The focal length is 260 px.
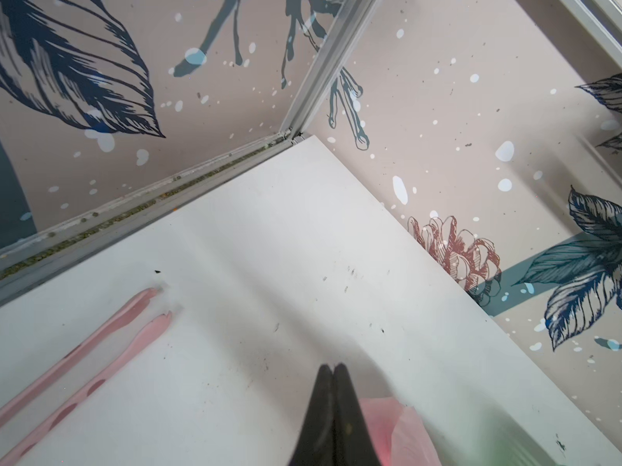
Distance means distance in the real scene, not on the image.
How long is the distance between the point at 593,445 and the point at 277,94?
0.97m

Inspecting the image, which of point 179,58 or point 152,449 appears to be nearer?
point 152,449

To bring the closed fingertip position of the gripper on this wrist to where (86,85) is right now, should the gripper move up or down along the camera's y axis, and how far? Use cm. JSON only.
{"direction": "up", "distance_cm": 16.5}

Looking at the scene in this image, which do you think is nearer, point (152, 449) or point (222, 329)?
point (152, 449)

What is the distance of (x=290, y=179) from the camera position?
48.4cm

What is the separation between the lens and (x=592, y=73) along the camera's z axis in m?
0.35

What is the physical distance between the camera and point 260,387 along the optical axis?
0.29m

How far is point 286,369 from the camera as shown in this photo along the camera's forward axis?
314 mm

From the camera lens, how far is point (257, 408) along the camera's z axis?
0.921 ft

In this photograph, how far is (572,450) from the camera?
0.50m

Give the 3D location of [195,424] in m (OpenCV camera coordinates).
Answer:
(-0.104, 0.164, 0.252)

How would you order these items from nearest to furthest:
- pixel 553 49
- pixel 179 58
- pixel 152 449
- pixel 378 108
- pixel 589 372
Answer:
pixel 152 449 < pixel 179 58 < pixel 553 49 < pixel 378 108 < pixel 589 372

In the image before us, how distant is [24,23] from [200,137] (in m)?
0.23

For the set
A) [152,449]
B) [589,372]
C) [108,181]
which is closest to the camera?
[152,449]

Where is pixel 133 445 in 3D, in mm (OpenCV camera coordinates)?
(-142, 161, 228)

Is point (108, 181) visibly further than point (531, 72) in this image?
No

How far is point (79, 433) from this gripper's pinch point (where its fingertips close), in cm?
23.9

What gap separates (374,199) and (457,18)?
1.080 feet

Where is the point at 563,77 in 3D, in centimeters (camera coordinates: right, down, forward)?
(38.7, -22.2, 36.6)

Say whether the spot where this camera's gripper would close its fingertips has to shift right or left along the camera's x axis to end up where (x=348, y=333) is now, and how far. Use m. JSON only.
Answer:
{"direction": "right", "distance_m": 0.049}

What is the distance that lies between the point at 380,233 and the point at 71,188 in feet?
1.54

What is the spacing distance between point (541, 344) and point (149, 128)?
0.86m

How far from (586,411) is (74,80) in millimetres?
1078

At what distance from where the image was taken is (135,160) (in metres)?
0.34

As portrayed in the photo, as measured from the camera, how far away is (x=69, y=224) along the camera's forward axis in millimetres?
328

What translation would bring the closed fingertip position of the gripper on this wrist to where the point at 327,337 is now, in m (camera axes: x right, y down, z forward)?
(0.017, 0.084, 0.265)

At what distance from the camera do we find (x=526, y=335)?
0.59 metres
